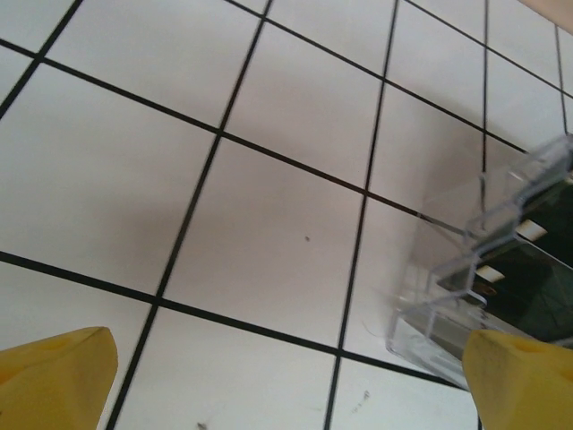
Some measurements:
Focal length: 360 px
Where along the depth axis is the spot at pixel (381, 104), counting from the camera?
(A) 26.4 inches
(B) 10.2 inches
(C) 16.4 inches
B
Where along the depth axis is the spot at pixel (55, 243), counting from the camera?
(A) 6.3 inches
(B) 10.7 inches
A
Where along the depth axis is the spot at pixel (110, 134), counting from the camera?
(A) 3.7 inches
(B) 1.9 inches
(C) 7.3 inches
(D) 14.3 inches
C
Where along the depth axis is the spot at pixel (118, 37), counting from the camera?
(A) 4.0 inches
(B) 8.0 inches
B
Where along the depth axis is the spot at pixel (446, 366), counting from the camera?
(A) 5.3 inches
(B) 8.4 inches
B
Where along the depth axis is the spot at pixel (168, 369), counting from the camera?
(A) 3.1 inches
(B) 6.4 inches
B
